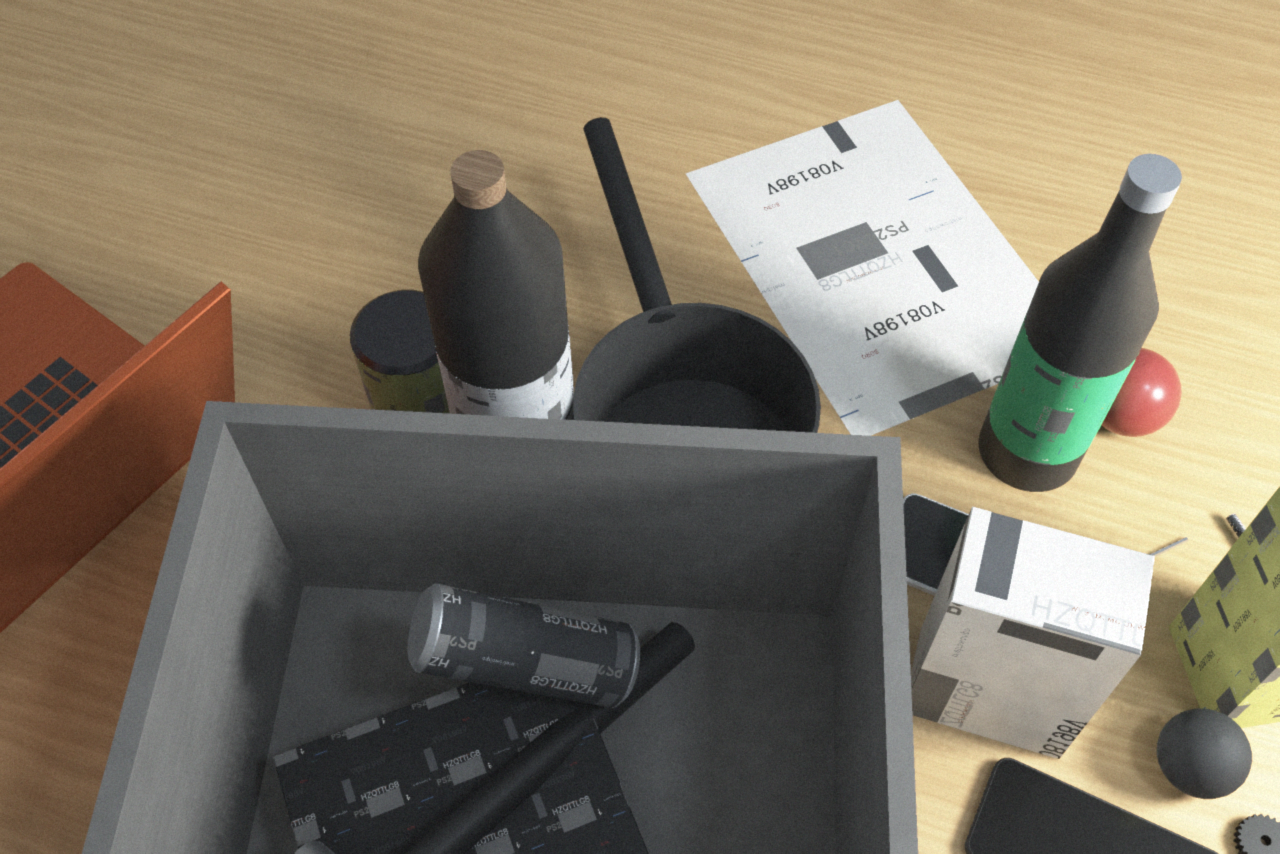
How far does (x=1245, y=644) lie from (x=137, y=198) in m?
0.923

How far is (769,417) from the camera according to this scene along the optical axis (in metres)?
1.046

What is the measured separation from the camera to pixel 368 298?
3.650ft

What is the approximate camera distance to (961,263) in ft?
3.706

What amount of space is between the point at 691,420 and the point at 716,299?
0.120 metres

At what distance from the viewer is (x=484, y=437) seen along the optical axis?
0.786 meters

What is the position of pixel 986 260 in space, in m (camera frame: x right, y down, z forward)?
(0.285, -0.137, 1.131)

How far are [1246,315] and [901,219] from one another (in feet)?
0.932

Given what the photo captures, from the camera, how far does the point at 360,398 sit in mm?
1061

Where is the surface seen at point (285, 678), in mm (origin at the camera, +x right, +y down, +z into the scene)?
(-241, 171, 937)

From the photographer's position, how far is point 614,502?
84.1cm

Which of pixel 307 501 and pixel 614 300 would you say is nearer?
pixel 307 501

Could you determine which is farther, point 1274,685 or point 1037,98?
point 1037,98

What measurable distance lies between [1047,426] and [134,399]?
0.598 m

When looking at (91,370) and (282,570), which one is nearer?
(282,570)

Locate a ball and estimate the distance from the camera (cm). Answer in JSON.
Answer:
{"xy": [1145, 397], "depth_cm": 98.9}

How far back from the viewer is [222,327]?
2.895ft

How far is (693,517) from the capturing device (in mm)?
851
